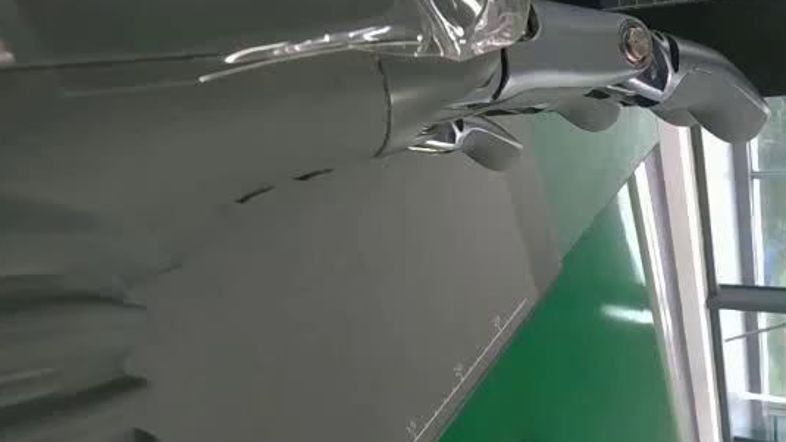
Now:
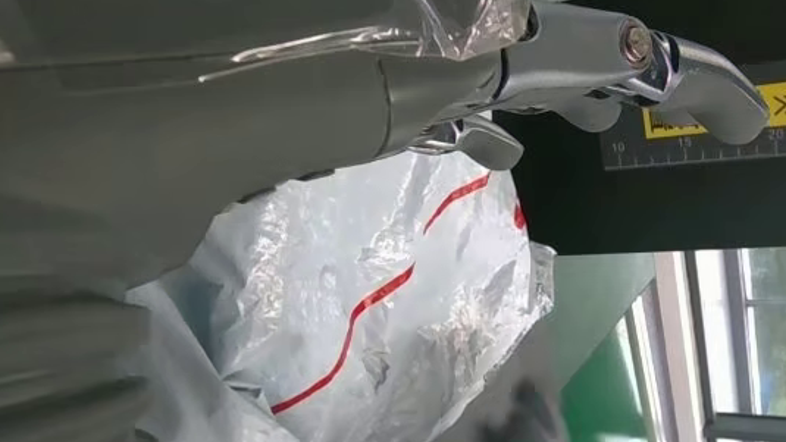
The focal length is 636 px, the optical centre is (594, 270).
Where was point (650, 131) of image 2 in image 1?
out of view
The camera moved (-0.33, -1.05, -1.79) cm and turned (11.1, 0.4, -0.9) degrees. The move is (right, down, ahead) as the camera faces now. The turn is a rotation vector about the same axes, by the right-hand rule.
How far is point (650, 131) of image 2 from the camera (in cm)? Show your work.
Match in image 1: out of view, so can't triangulate
Depth by eye: about 33.7 cm
